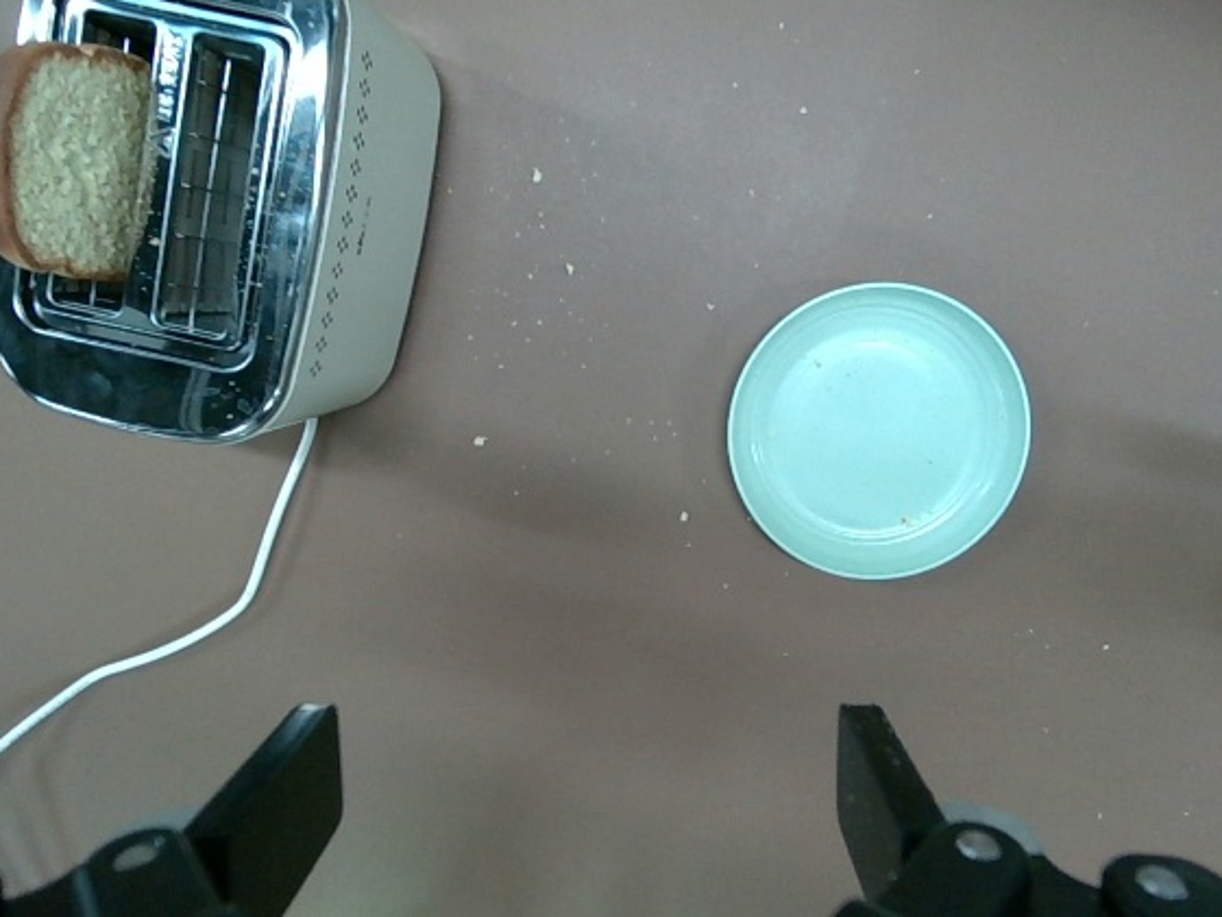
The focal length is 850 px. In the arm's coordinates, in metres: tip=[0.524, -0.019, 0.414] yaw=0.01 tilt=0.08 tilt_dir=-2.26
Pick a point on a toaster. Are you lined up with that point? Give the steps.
Toaster: at (253, 319)
Spot straight below the gripper: (661, 403)
Offset right in the image ≈ -0.187 m
Offset up in the image ≈ 0.070 m
Image right, in the arm's axes = (cos(yaw), sin(yaw)) = (cos(0.01), sin(0.01)) = (1.000, 0.010)
Image up, in the arm's axes = (-sin(yaw), cos(yaw)) = (-0.010, 1.000)
Move = offset right × image right + offset up × image up = -0.187 × (1.000, 0.010) + 0.070 × (-0.010, 1.000) = (-0.188, 0.068) m
Target = tip + move = (0.524, -0.019) + (-0.188, 0.068) = (0.336, 0.049) m
Length of the move = √((-0.188)² + 0.068²) = 0.200 m
Lined up (within 0.02 m)? 0.200 ≥ 0.02, so no
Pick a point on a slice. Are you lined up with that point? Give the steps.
Slice: at (59, 133)
Spot straight below the gripper: (661, 403)
Offset right in the image ≈ -0.254 m
Offset up in the image ≈ 0.154 m
Image right, in the arm's axes = (cos(yaw), sin(yaw)) = (cos(0.01), sin(0.01)) = (1.000, 0.010)
Image up, in the arm's axes = (-sin(yaw), cos(yaw)) = (-0.010, 1.000)
Move = offset right × image right + offset up × image up = -0.254 × (1.000, 0.010) + 0.154 × (-0.010, 1.000) = (-0.256, 0.151) m
Target = tip + move = (0.524, -0.019) + (-0.256, 0.151) = (0.268, 0.132) m
Length of the move = √((-0.256)² + 0.151²) = 0.297 m
Lined up (within 0.02 m)? 0.297 ≥ 0.02, so no
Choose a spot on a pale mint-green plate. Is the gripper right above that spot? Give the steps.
Pale mint-green plate: at (878, 436)
Spot straight below the gripper: (661, 403)
Offset right in the image ≈ 0.147 m
Offset up in the image ≈ -0.024 m
Image right, in the arm's axes = (cos(yaw), sin(yaw)) = (cos(0.01), sin(0.01)) = (1.000, 0.010)
Image up, in the arm's axes = (-sin(yaw), cos(yaw)) = (-0.010, 1.000)
Move = offset right × image right + offset up × image up = 0.147 × (1.000, 0.010) + (-0.024) × (-0.010, 1.000) = (0.147, -0.023) m
Target = tip + move = (0.524, -0.019) + (0.147, -0.023) = (0.671, -0.042) m
Length of the move = √(0.147² + (-0.023)²) = 0.149 m
Lined up (within 0.02 m)? 0.149 ≥ 0.02, so no
